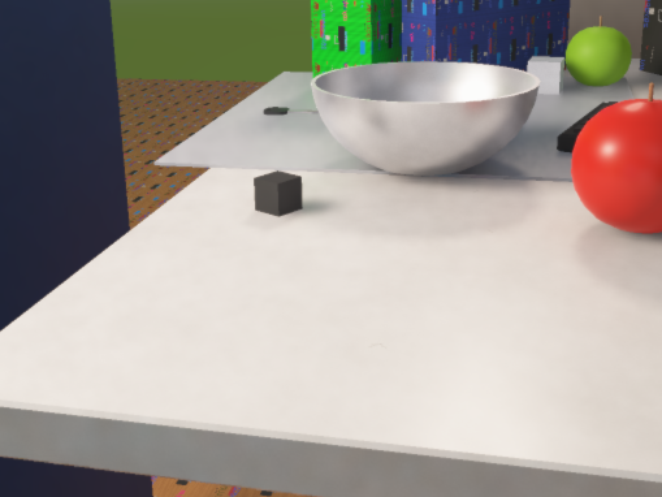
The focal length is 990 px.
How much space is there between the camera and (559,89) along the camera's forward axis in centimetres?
96.4

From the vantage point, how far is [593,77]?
97.1 cm

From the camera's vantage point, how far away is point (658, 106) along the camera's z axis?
56.0 centimetres

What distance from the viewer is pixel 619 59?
3.154 feet

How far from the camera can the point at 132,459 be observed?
0.398 meters

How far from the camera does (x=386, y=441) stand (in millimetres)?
372

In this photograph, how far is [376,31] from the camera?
980 mm

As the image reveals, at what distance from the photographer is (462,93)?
0.780 meters

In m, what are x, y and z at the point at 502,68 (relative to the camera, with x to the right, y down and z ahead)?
(0.131, -0.138, 0.756)

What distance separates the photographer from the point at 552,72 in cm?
95.5
